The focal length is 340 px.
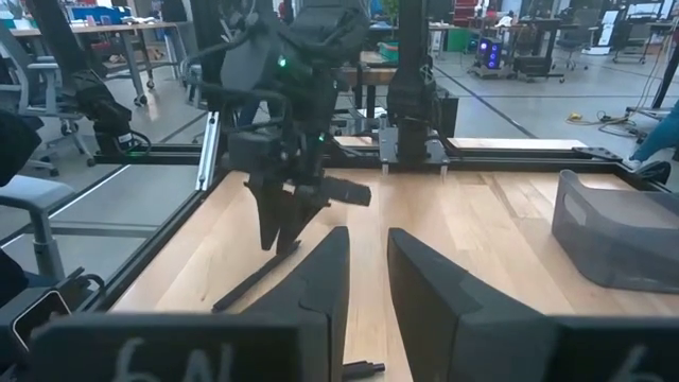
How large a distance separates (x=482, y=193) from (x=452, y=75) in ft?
16.780

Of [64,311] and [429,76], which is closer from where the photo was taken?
[64,311]

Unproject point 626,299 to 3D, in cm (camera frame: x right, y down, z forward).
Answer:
(29.5, 11.4, 35.0)

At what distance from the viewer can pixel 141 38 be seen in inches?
179.05

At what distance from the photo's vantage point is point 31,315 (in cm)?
27.7

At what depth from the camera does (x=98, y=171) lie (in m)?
2.816

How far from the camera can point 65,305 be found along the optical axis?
12.15 inches

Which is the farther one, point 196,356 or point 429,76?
point 429,76

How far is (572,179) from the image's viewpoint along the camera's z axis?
0.423 m

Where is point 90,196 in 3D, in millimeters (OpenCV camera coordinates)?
(-1784, 52, 2441)

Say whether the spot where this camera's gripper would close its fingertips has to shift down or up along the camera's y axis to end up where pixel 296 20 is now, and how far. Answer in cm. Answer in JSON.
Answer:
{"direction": "up", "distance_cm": 20.7}

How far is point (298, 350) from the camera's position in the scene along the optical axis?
0.034 metres

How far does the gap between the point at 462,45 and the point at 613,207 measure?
532.0 cm

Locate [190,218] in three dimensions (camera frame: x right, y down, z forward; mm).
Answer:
(-223, 42, 512)

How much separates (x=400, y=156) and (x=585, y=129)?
3469mm

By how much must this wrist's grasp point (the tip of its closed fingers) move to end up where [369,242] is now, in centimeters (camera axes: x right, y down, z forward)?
(2.9, 5.1, 34.3)

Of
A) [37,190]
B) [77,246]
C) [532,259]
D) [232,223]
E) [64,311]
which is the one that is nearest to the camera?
[64,311]

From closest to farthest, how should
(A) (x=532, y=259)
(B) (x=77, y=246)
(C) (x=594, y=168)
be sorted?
(A) (x=532, y=259)
(C) (x=594, y=168)
(B) (x=77, y=246)

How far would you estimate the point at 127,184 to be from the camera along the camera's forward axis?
261.3 cm

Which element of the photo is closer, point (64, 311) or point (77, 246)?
point (64, 311)

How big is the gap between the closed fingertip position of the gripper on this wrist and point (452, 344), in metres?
0.047

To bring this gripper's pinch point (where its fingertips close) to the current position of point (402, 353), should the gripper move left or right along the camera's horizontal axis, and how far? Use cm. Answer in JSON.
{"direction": "right", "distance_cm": 4.4}

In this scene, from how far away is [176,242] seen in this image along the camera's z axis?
455 millimetres

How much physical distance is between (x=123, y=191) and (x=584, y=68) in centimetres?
618.8

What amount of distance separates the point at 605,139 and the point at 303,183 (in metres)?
3.609

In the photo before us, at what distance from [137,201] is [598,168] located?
2548mm

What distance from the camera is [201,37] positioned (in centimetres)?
57.7
